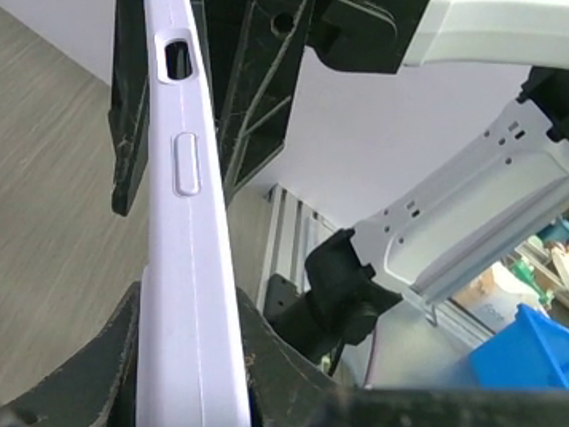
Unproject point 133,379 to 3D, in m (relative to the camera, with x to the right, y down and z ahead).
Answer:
(-0.021, 0.023, 0.086)

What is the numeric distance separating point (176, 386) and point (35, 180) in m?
0.56

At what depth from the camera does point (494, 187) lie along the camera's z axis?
53.6 centimetres

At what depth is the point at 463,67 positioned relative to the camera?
83.1 cm

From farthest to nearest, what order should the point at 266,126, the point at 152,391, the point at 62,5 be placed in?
the point at 62,5 → the point at 266,126 → the point at 152,391

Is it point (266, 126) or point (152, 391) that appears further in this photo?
point (266, 126)

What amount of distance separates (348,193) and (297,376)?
2.800 ft

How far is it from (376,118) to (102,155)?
38.0cm

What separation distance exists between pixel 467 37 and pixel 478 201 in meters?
0.18

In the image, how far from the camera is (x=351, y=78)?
0.84m

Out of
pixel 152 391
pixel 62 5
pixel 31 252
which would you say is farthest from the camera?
pixel 62 5

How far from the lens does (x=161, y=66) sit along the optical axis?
0.13m

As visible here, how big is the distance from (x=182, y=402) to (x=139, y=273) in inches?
21.30

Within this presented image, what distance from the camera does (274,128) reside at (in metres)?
0.28

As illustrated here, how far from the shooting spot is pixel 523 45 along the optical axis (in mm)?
427

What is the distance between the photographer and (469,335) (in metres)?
1.01

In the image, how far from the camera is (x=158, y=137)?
0.11 metres

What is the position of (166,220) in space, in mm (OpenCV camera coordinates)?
(-19, 1, 97)

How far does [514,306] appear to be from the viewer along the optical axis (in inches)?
41.53

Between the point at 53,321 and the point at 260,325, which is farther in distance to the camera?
the point at 53,321

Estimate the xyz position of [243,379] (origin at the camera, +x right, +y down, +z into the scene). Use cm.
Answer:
(-0.5, 2.1, 8.0)

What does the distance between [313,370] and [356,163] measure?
82.7 centimetres

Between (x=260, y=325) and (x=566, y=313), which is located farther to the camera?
(x=566, y=313)
